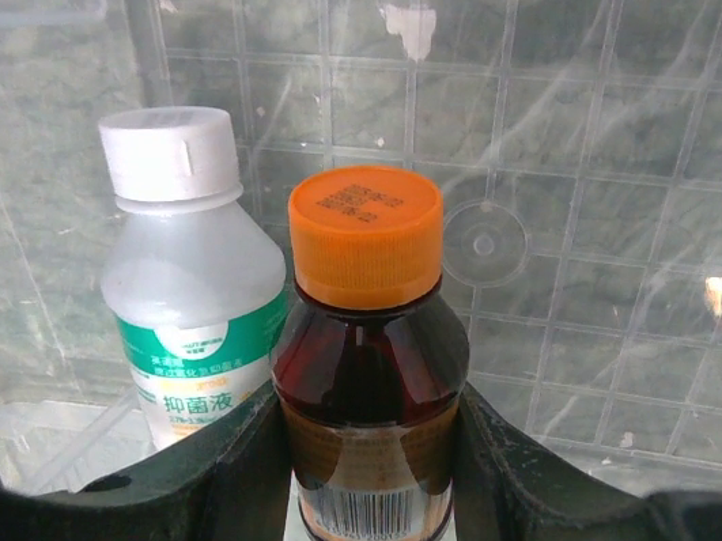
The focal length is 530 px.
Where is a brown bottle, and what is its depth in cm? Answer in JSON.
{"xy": [370, 355], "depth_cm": 10.0}
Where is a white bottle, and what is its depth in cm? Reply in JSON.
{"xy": [192, 280], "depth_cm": 12.4}
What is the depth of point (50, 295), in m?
0.193
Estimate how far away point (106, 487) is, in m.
0.073
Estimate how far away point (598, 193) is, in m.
0.134
